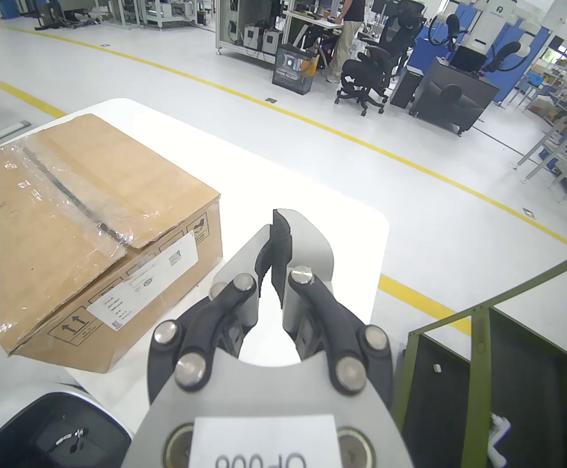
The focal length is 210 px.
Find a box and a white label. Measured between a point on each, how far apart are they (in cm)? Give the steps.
Box: pixel (107, 195), depth ≈ 21.3 cm
White label: pixel (294, 441), depth ≈ 4.7 cm
Gap in the image plane ≈ 19.4 cm
Depth gap = 21.3 - 4.7 = 16.6 cm
Total distance = √(gap in the image plane² + depth gap²) = √(19.4² + 16.6²) = 25.5 cm
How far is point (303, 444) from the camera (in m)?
0.05
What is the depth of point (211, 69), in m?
2.25
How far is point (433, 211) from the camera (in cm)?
150.9
